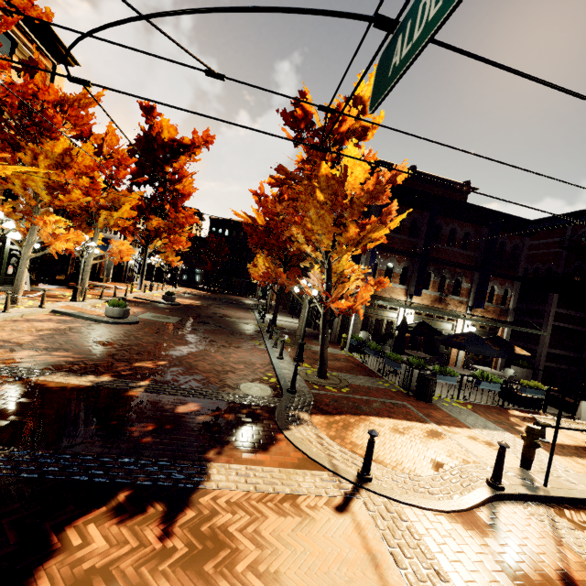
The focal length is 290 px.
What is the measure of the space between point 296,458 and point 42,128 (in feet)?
52.7

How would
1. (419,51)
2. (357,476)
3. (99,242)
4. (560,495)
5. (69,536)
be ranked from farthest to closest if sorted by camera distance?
(99,242), (560,495), (357,476), (69,536), (419,51)

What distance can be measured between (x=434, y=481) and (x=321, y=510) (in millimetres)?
2583

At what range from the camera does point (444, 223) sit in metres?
17.3

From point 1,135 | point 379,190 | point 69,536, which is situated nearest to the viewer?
point 69,536

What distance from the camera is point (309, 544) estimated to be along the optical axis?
3674 mm

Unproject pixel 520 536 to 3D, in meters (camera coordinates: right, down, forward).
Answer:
(3.52, 3.76, 4.53)

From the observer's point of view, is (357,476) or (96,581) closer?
(96,581)

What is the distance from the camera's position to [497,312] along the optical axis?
718 inches

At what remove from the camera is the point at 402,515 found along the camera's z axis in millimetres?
4480

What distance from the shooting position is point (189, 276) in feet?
196

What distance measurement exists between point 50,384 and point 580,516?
35.8 ft

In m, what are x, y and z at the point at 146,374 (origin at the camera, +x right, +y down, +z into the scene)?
(-4.07, 2.27, 8.12)

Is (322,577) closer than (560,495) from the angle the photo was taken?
Yes

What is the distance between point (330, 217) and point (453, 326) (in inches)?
525

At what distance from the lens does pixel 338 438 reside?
21.5 ft

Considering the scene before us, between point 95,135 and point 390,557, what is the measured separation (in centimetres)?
2283

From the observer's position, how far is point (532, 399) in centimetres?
1148

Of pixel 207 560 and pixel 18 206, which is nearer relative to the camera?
pixel 207 560

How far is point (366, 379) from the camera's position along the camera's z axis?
11.5 m

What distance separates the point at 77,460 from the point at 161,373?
4.16m

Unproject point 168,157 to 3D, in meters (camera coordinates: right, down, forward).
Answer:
(-11.14, -12.03, 26.11)

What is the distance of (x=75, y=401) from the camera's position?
6.00 metres
